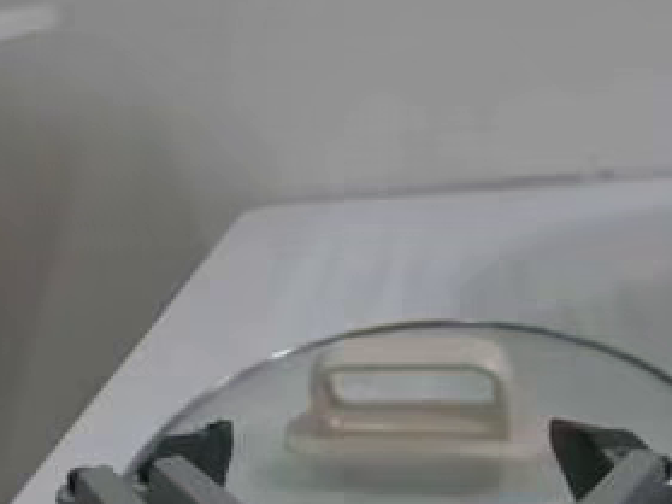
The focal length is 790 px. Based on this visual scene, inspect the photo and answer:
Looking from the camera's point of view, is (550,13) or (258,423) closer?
(258,423)

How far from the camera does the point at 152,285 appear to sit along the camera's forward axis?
82.3 cm

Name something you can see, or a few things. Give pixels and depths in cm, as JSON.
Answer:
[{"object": "cover", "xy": [454, 420], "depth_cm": 33.9}]

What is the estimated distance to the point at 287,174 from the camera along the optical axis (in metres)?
0.751

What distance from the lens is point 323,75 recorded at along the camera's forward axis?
28.00 inches

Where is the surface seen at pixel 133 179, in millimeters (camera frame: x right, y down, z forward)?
(-198, -71, 781)

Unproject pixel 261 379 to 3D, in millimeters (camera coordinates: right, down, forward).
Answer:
(-43, 73, 457)

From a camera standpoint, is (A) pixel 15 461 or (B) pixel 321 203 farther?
(A) pixel 15 461

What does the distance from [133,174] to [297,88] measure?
189mm

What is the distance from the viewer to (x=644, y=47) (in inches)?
25.75

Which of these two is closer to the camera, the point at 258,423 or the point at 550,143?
the point at 258,423

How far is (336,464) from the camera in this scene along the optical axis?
0.374 metres

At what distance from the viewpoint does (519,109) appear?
692mm

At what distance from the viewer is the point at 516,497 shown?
0.340m

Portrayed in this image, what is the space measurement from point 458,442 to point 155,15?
1.736 feet

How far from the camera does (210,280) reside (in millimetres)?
604

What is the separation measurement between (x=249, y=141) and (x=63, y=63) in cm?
19.0

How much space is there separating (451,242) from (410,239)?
0.114 feet
